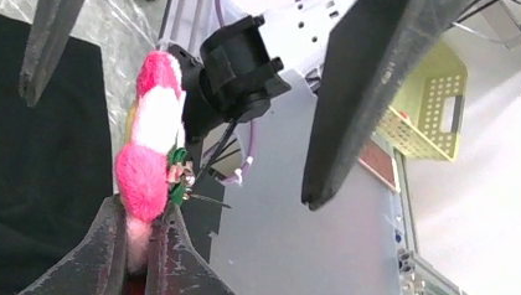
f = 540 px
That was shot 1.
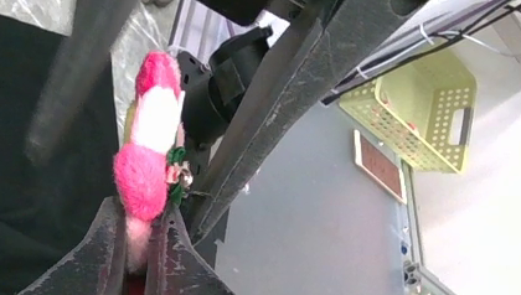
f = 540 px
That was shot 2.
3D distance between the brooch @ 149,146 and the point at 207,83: 44.3 cm
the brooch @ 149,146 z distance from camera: 12.1 cm
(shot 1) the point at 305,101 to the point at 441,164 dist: 39.6 cm
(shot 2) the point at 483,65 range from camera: 110.8 cm
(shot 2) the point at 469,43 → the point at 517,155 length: 25.9 cm
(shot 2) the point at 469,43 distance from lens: 107.8 cm
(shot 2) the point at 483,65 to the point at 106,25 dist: 109.7 cm
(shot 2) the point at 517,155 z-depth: 116.7 cm
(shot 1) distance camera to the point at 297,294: 64.6 cm
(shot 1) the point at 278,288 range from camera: 62.4 cm
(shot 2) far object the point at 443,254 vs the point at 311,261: The point at 443,254
